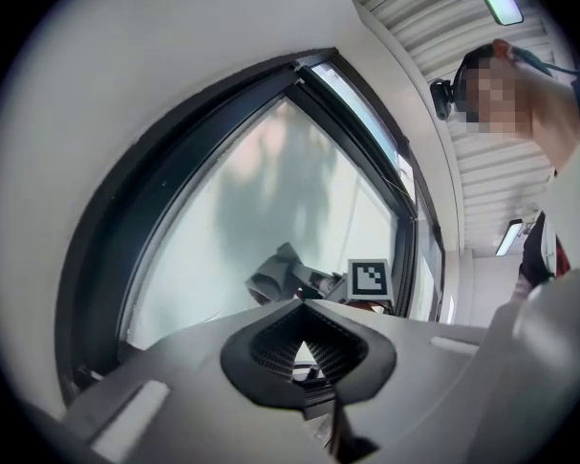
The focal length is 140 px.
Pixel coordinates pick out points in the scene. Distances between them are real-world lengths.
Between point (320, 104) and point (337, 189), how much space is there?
27.2cm

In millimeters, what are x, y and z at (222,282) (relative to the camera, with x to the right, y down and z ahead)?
(-126, 94, 248)

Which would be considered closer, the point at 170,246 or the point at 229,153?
the point at 170,246

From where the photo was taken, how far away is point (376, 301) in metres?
0.188

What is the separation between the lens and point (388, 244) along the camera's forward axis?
1.987ft

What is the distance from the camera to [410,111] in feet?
2.354

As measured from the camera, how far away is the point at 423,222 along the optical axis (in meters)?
1.333

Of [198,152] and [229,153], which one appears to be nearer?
[198,152]

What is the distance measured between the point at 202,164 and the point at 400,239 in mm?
856

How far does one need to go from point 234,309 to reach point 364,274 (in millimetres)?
244

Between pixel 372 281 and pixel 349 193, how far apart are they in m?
0.357

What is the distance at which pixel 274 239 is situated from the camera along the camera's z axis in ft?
1.028

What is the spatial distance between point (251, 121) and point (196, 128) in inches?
6.54

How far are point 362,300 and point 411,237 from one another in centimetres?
66.4

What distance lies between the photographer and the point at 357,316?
77 mm

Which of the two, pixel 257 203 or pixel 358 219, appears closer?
pixel 257 203

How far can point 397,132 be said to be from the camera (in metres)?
0.912

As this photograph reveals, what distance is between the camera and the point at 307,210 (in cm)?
36.9

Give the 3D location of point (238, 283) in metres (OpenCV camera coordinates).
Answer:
(-0.100, 0.100, 0.264)

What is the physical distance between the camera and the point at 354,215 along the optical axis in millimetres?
475

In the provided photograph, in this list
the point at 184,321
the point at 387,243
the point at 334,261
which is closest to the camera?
the point at 184,321

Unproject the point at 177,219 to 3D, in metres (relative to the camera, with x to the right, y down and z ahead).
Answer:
(-0.198, -0.020, 0.219)

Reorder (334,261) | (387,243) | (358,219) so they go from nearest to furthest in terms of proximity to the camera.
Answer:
(334,261) < (358,219) < (387,243)
